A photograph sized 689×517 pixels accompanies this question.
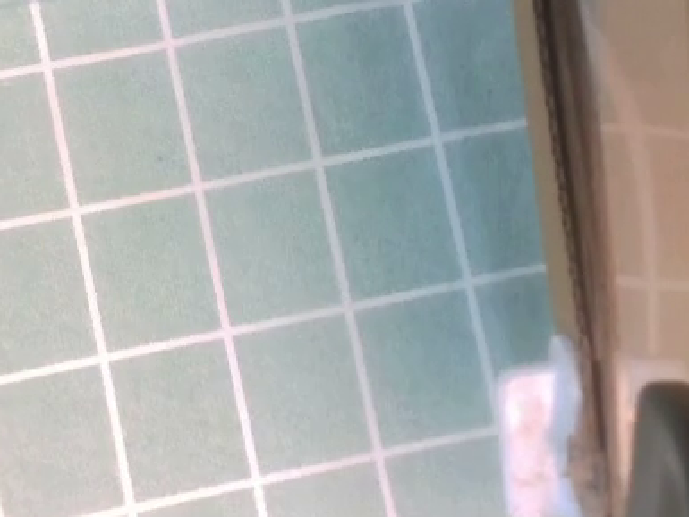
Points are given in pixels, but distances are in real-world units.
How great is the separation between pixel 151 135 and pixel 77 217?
0.119 feet

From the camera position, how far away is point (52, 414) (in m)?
0.344

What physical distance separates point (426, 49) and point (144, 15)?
0.312 ft

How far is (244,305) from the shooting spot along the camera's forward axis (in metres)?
0.351

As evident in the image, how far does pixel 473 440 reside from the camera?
0.349 metres

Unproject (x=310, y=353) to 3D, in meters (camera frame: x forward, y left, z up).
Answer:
(0.350, 0.011, -0.031)

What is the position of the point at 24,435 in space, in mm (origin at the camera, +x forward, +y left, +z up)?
(343, 102, -56)

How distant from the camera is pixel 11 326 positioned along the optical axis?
346 millimetres

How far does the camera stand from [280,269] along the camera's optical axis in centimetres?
35.3

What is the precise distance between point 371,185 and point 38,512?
0.490ft

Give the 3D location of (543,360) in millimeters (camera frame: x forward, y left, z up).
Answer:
(353, -64, -33)

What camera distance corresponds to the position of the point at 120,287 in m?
0.349

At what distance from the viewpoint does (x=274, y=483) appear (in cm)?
34.5

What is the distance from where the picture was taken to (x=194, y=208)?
0.353m

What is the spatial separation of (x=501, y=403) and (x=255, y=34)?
0.481ft

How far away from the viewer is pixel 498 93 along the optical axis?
36.2cm

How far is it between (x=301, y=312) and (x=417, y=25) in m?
0.104

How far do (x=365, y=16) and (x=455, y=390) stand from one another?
5.04 inches
